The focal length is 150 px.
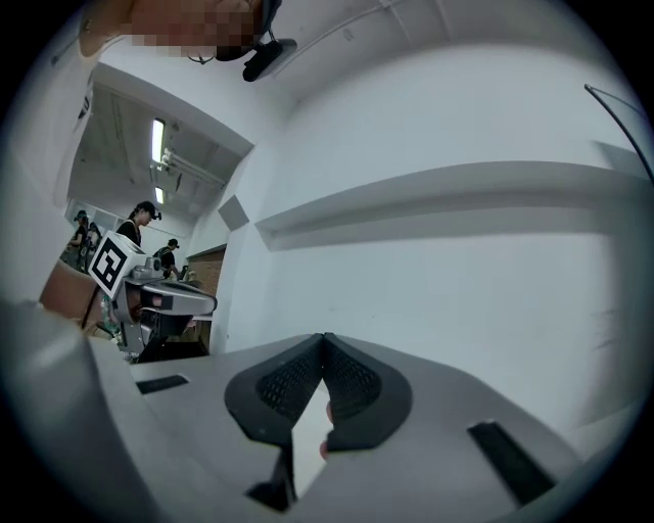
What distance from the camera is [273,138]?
1.137 metres

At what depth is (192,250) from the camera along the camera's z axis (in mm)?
2862

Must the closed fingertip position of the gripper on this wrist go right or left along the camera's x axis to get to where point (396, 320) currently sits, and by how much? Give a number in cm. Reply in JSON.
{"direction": "right", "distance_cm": 24.9}

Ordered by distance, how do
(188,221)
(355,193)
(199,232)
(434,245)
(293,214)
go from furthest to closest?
(188,221) > (199,232) > (293,214) > (355,193) > (434,245)

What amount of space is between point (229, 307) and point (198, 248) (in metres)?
2.356

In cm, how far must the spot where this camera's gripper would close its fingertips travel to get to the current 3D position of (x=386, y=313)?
48.4

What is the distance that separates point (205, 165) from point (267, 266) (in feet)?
9.038

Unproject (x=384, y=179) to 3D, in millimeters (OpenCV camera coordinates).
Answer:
(192, -265, 463)

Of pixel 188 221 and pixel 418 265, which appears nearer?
pixel 418 265

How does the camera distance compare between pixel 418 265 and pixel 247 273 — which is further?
pixel 247 273

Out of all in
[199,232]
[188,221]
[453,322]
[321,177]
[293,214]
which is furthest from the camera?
[188,221]

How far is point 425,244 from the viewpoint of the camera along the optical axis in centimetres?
49.4

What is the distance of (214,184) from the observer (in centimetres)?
223.1

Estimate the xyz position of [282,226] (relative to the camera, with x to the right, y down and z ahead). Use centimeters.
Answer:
(-28.7, -21.0, 95.9)

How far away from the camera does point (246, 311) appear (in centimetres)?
86.3

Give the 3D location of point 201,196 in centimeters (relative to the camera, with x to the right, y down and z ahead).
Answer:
(-306.8, -152.4, 300.9)

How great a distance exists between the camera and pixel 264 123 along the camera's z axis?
1065 millimetres

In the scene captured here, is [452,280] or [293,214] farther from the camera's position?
[293,214]

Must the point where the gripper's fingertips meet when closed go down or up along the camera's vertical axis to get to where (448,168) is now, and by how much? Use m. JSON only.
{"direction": "up", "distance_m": 0.323}

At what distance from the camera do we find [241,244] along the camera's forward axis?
36.07 inches

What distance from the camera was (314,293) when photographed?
722mm

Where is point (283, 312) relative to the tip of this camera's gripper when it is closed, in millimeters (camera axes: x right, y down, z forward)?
(-233, 241, 700)

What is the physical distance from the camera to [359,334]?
548mm

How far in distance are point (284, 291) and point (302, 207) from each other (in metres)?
0.468

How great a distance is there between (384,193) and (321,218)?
36.5 centimetres

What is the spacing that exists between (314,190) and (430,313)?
666 mm

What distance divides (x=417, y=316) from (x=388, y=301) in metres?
0.110
